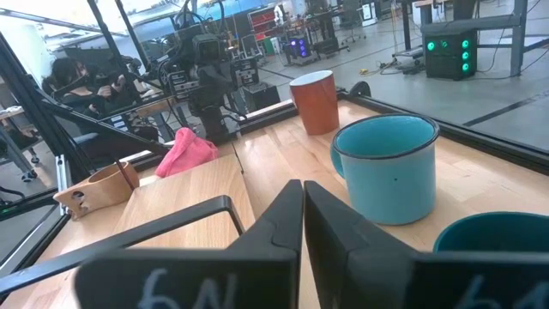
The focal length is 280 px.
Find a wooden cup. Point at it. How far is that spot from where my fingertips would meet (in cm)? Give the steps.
Where the fingertips would meet: pixel (300, 201), depth ≈ 10.9 cm
Wooden cup: pixel (95, 189), depth ≈ 56.3 cm
Ahead = object depth - fingertip depth = 56.3 - 10.9 = 45.4 cm
Right of the fingertips ≈ -37.2 cm
Down from the fingertips ≈ 5.4 cm
Straight-line distance = √(ahead² + right² + down²) = √(45.4² + (-37.2)² + 5.4²) = 58.9 cm
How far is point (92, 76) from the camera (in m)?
1.97
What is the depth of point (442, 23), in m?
3.19
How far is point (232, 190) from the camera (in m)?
0.40
